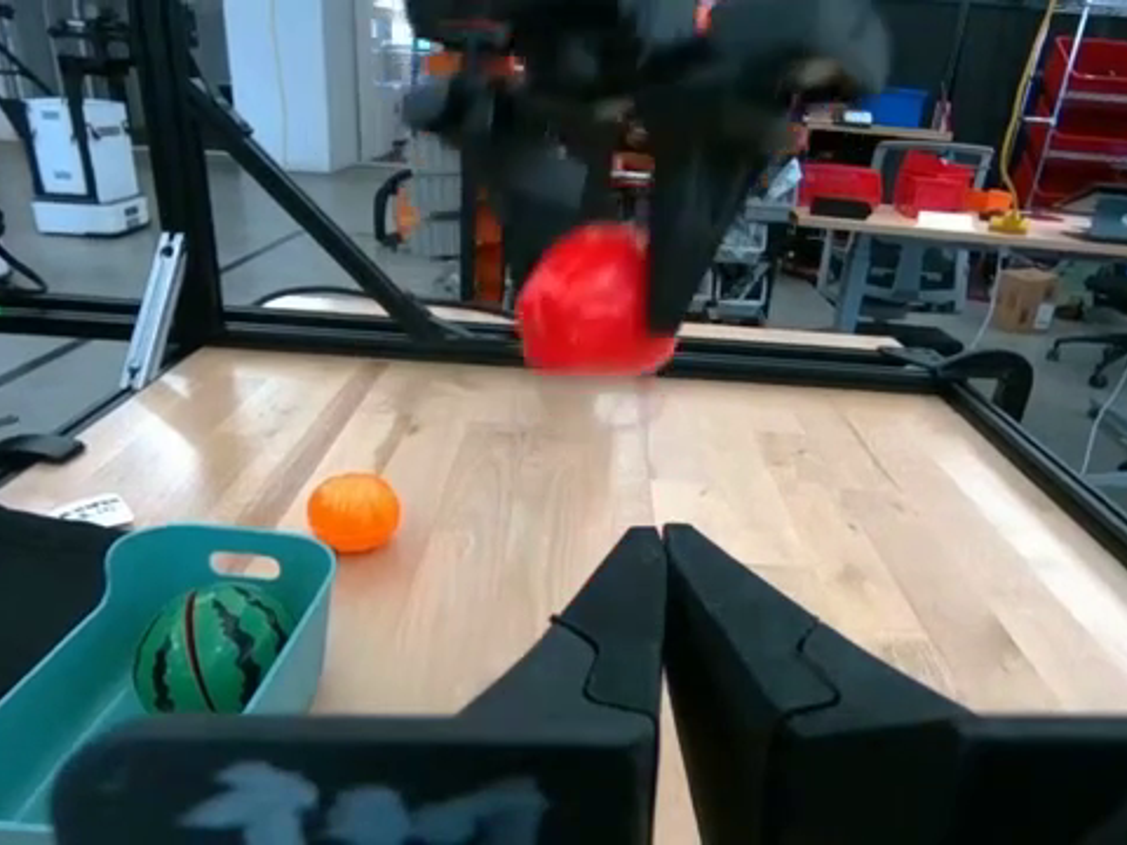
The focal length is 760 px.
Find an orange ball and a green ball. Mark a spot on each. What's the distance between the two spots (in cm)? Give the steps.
Orange ball: pixel (353, 503), depth ≈ 43.3 cm
Green ball: pixel (217, 634), depth ≈ 29.3 cm
Difference across the image ≈ 3.8 cm
Depth difference = 43.3 − 29.3 = 14.0 cm
Total distance = √(difference across the image² + depth difference²) = √(3.8² + 14.0²) = 14.5 cm
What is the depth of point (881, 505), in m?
0.53
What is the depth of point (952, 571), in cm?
46.3
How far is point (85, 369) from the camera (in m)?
2.63
